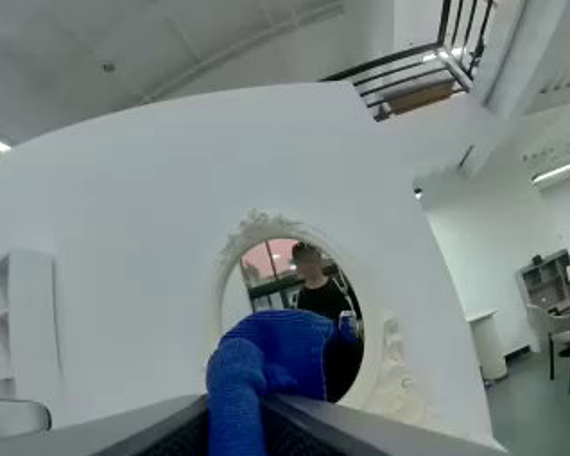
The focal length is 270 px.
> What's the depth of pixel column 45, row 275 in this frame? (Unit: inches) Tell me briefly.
41.7 inches from the camera.
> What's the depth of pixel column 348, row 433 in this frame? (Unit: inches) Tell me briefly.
2.5 inches from the camera.
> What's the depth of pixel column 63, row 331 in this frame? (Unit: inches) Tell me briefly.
39.0 inches from the camera.
